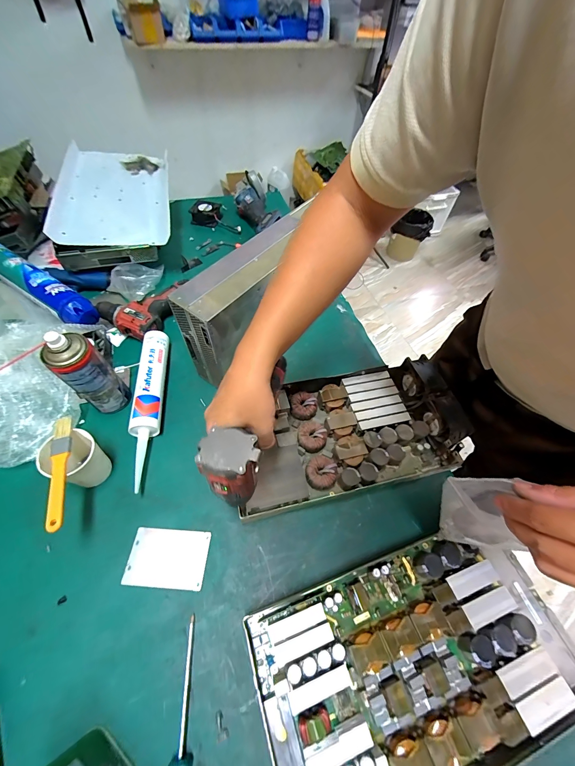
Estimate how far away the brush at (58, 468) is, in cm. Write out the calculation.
Edges: (63, 417), (52, 533)
True span across the view ≈ 15.7 cm
Apparent span = √((63 − 52)² + (533 − 417)²) = 117 px
Focal length ≈ 290 px
Distance = focal length × true span ÷ apparent span = 290 × 15.7 ÷ 117 = 38.9 cm
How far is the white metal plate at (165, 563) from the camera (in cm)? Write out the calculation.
Edges: (127, 559), (207, 559)
True span across the view ≈ 11.3 cm
Apparent span = 207 − 127 = 80 px
Distance = focal length × true span ÷ apparent span = 290 × 11.3 ÷ 80 = 41.0 cm
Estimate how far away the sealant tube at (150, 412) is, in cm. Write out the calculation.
Edges: (156, 330), (136, 494)
True span across the view ≈ 30.1 cm
Apparent span = √((156 − 136)² + (494 − 330)²) = 165 px
Distance = focal length × true span ÷ apparent span = 290 × 30.1 ÷ 165 = 52.9 cm
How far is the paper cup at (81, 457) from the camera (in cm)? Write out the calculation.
Edges: (35, 461), (111, 461)
True span across the view ≈ 11.6 cm
Apparent span = 111 − 35 = 76 px
Distance = focal length × true span ÷ apparent span = 290 × 11.6 ÷ 76 = 44.3 cm
